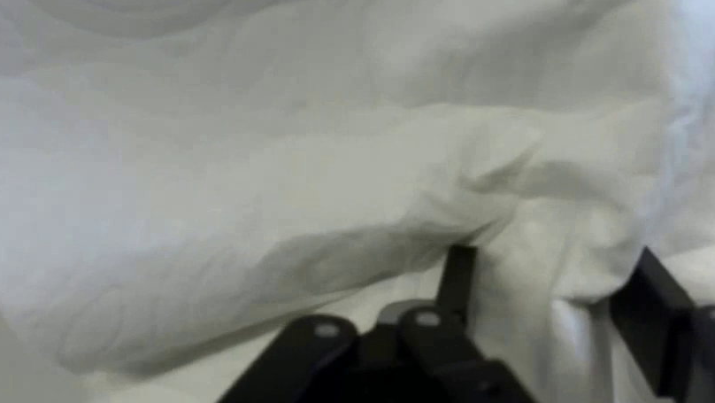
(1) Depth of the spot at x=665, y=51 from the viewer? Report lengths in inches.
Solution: Approx. 5.7 in.
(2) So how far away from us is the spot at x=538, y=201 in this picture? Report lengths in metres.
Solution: Approx. 0.156 m.
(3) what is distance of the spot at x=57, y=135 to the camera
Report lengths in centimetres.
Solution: Approx. 16.8 cm.
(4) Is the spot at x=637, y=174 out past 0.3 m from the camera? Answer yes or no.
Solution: No.
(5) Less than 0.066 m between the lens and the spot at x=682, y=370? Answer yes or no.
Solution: No.
